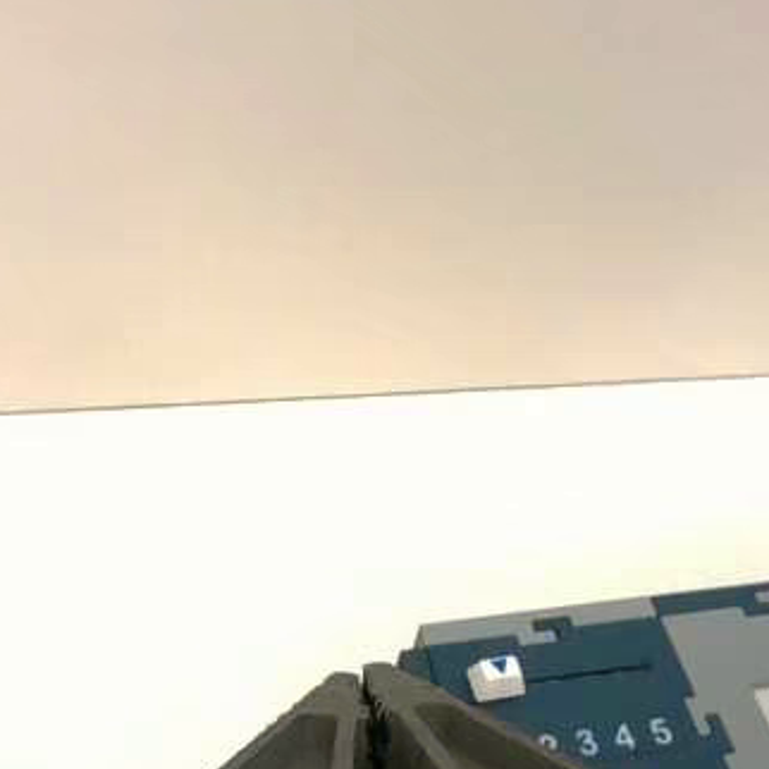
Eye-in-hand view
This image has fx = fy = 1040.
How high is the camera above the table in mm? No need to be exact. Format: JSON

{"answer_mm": 418}

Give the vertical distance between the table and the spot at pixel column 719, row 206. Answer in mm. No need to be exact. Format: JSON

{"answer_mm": 110}

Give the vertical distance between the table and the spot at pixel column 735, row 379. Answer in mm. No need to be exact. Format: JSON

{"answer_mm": 0}

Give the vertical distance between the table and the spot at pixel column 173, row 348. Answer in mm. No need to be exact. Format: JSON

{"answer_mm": 36}

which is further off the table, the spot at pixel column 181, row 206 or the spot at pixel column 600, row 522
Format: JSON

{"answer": "spot at pixel column 181, row 206"}

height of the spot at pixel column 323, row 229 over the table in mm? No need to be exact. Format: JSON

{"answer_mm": 103}

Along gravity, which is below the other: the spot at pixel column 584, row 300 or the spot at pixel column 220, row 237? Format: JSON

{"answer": "spot at pixel column 584, row 300"}

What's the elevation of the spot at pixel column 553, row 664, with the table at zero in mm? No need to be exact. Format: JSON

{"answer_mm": 73}

